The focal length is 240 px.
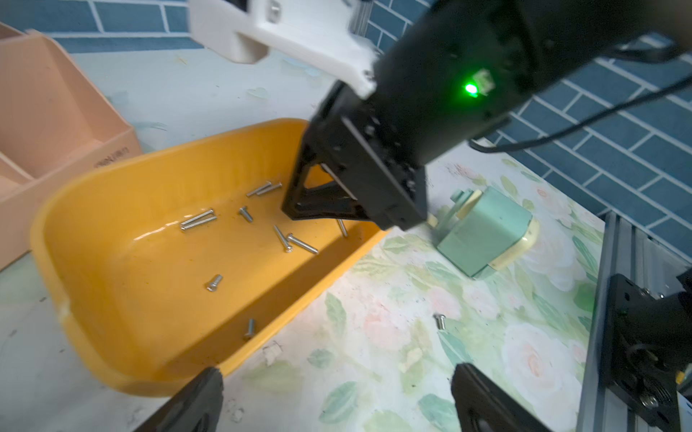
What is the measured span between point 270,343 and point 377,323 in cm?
9.8

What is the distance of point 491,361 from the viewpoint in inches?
9.32

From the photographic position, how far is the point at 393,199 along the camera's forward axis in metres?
0.111

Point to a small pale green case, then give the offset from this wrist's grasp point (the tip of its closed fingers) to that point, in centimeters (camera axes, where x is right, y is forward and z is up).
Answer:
[487, 232], offset (15.3, 15.4, 4.7)

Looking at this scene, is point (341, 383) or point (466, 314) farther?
point (466, 314)

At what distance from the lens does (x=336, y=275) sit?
169mm

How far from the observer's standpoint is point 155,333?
17.5cm

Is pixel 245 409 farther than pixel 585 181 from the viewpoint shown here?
No

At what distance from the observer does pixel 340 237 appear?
0.270m

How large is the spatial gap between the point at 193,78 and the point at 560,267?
61.3cm

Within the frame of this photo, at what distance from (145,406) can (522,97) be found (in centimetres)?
25.3

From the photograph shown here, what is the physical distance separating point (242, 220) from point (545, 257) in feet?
1.375

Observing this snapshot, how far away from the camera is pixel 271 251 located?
238 mm

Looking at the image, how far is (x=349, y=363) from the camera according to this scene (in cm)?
20.2

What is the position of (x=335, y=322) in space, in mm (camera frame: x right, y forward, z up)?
(-4, 218, -78)

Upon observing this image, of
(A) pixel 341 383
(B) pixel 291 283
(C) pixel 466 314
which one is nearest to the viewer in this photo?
(A) pixel 341 383

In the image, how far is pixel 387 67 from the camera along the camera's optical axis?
4.10 inches

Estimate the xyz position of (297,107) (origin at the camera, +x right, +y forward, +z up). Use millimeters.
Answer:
(-71, 406, 192)
